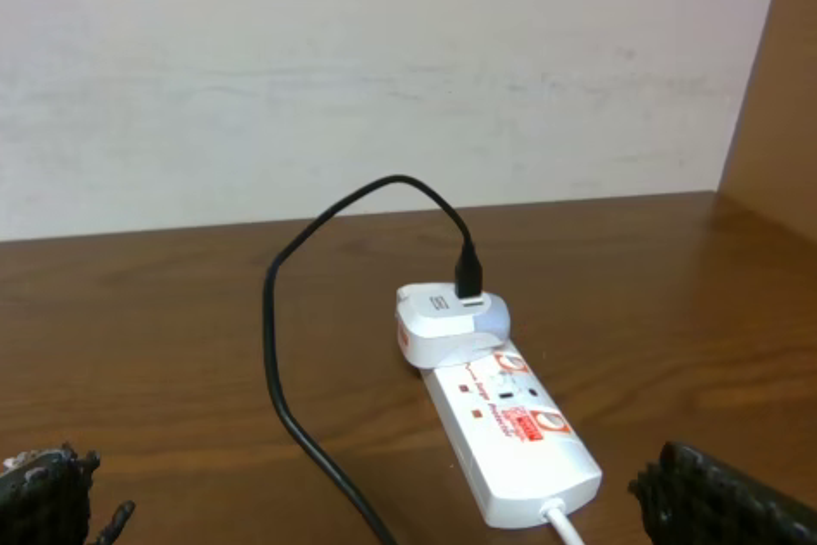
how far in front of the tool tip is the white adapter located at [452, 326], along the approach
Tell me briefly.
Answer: 9.2 inches from the fingertips.
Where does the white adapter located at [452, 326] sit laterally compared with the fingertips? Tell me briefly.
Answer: Maybe 2.2 inches to the right.
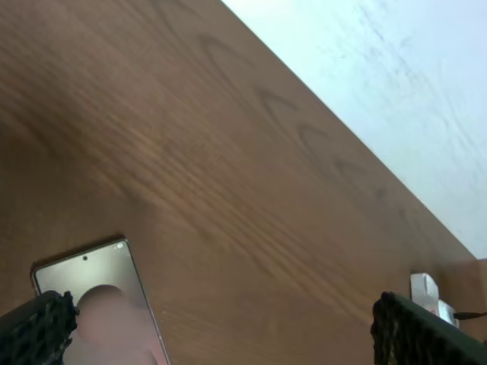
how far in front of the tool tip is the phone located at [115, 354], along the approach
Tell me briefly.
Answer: 4.6 inches from the fingertips.
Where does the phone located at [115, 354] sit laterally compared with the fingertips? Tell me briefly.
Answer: Maybe 3.3 inches to the left.
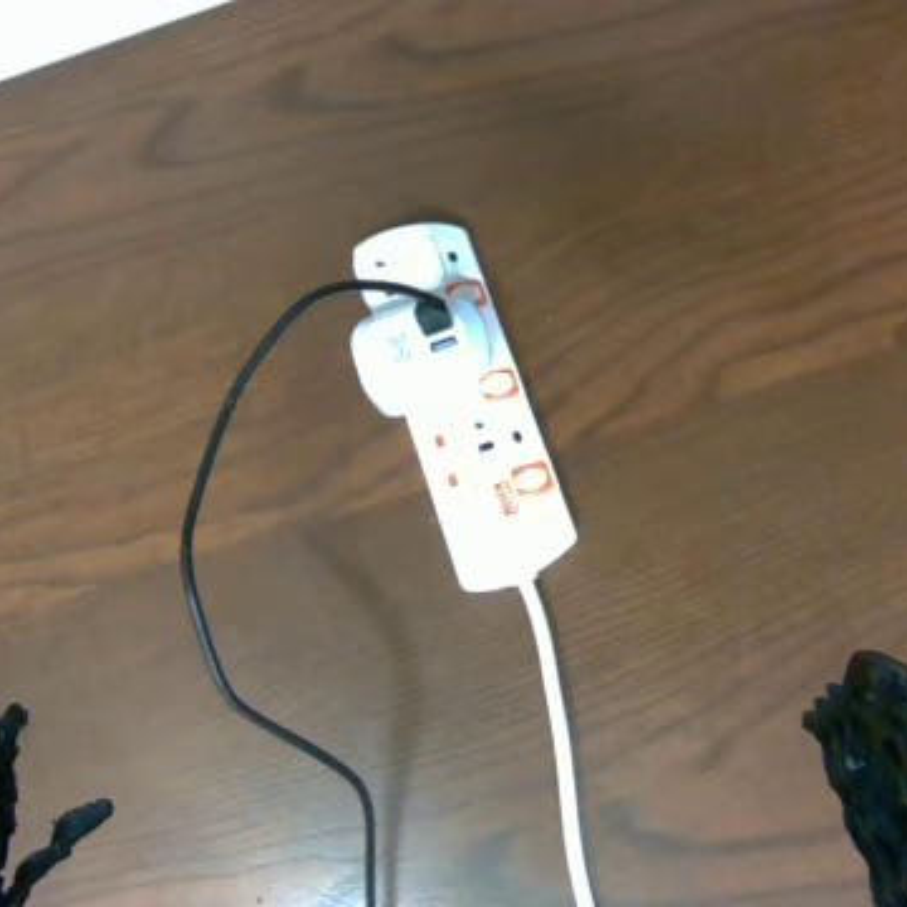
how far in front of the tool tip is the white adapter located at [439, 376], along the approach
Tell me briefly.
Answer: 12.5 inches from the fingertips.
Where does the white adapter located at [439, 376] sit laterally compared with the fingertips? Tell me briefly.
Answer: Maybe 0.9 inches to the right.
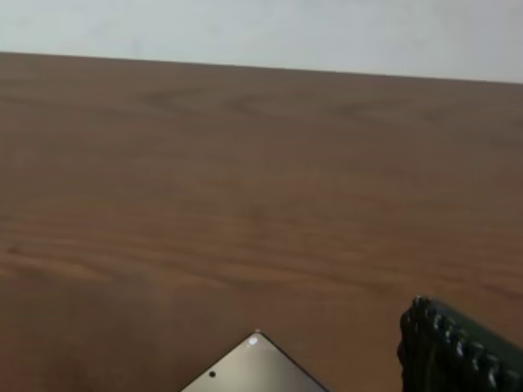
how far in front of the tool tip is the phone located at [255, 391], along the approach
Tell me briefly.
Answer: 4.0 inches from the fingertips.
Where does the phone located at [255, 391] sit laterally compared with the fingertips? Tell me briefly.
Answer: Maybe 1.3 inches to the right.
